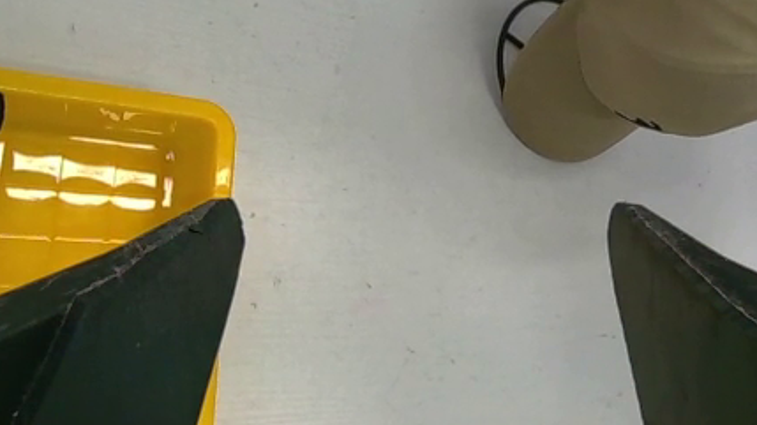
[INFO] the tan cap located at (701,27) sideways correction (cm; positive means right): +15.5
[INFO] tool tip to the tan cap located at (701,27) along axis (cm): 23.3
